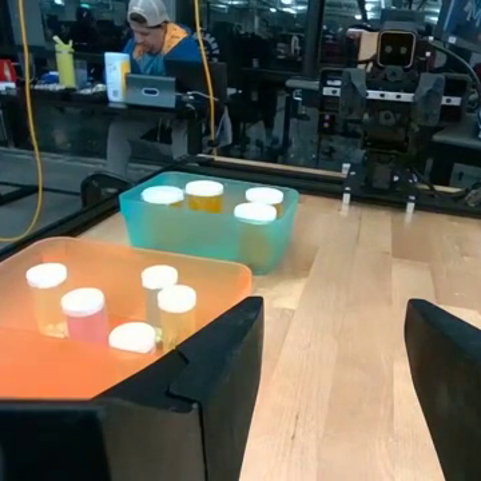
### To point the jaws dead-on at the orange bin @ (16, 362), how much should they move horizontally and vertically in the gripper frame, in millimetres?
left 184 millimetres / down 103 millimetres

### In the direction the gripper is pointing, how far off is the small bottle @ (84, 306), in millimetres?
163 millimetres

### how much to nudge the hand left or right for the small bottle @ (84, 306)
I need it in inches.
left 6.1 inches

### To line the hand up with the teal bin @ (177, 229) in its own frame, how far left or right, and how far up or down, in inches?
left 5.6 inches / down 3.5 inches

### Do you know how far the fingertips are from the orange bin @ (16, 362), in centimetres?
24.6 centimetres

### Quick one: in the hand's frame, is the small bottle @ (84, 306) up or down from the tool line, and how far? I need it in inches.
down 3.3 inches

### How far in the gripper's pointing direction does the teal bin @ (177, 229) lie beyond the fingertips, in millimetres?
352 millimetres

